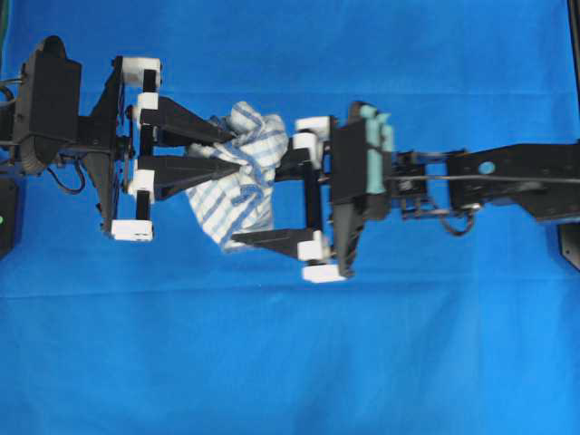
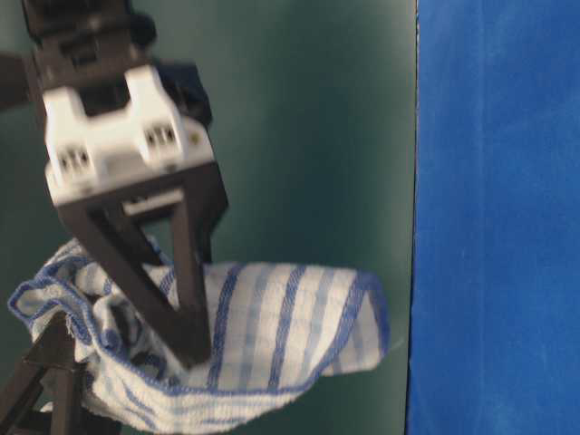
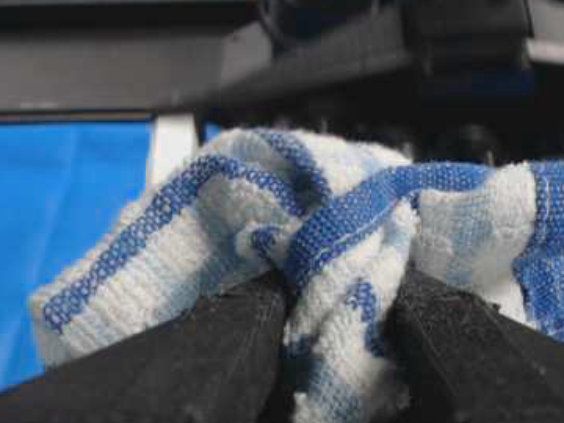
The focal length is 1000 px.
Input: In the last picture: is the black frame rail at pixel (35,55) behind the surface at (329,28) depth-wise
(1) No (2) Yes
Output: (2)
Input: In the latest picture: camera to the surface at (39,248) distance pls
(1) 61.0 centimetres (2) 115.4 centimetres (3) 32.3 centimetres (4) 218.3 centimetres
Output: (1)
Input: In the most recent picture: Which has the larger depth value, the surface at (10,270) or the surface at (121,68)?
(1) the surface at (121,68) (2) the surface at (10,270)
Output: (1)
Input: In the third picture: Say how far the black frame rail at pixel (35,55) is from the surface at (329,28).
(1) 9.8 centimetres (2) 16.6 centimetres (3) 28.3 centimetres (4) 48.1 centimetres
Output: (3)
